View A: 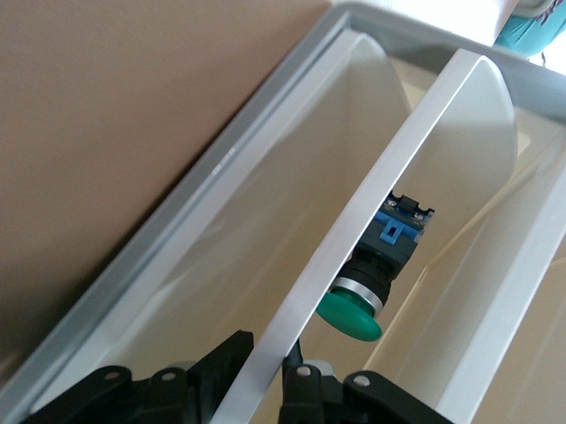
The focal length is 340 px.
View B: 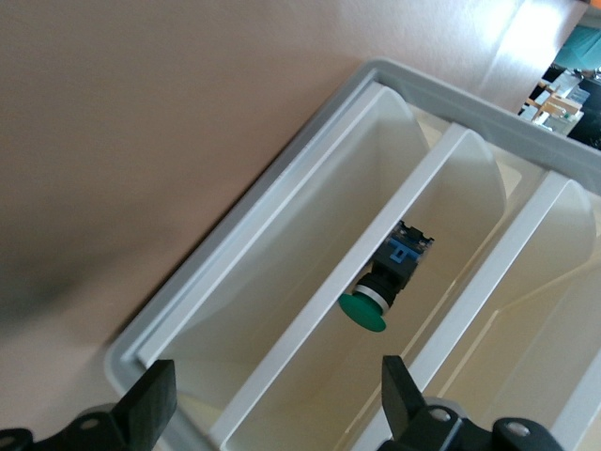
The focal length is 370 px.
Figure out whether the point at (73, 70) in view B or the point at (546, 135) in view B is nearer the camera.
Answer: The point at (73, 70) in view B.
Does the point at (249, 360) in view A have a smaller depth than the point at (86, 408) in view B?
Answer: Yes.
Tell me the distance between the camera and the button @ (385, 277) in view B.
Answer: ~25.6 centimetres.
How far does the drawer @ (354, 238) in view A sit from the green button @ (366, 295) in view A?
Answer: ~4.3 centimetres.
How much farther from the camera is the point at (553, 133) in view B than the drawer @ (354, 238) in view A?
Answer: 7.5 centimetres.
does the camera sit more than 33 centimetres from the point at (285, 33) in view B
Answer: No.
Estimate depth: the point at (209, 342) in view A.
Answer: ~26.4 centimetres.
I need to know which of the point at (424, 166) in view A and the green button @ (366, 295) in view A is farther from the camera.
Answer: The point at (424, 166) in view A.
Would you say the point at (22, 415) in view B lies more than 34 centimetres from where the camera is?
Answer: No.
